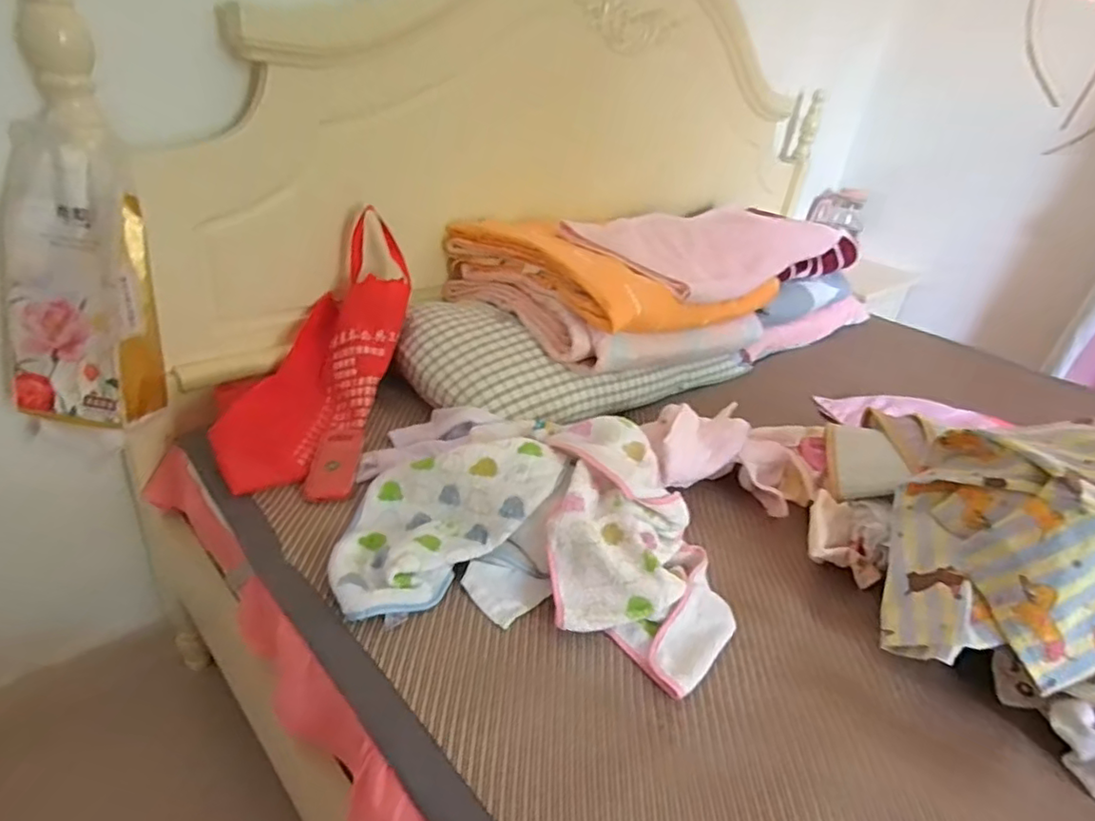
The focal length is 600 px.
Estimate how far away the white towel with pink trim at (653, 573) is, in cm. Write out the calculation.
Edge pixels: (566, 425), (681, 698)
Real size: about 33.4 cm
Apparent size = sqrt((681 - 566)^2 + (698 - 425)^2) = 296 px
Distance from the camera = focal length * real size / apparent size = 600 * 33.4 / 296 = 67.7 cm
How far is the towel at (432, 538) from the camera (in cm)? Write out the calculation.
Edge pixels: (342, 614), (535, 440)
Real size: about 29.6 cm
Apparent size = sqrt((535 - 342)^2 + (614 - 440)^2) = 260 px
Distance from the camera = focal length * real size / apparent size = 600 * 29.6 / 260 = 68.3 cm
